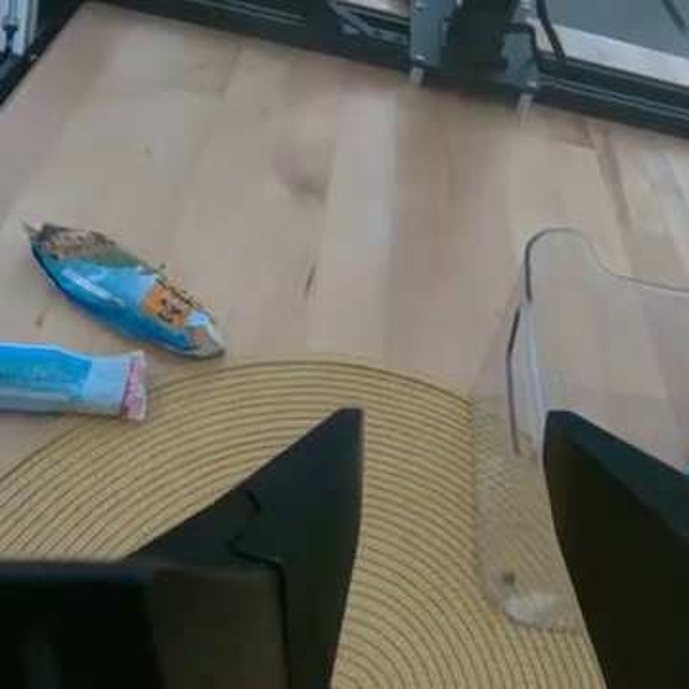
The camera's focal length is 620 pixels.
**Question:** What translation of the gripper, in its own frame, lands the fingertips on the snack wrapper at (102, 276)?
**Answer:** left: 6.7 inches, down: 1.1 inches and forward: 9.0 inches

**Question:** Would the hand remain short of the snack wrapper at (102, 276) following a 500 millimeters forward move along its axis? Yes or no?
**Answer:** no

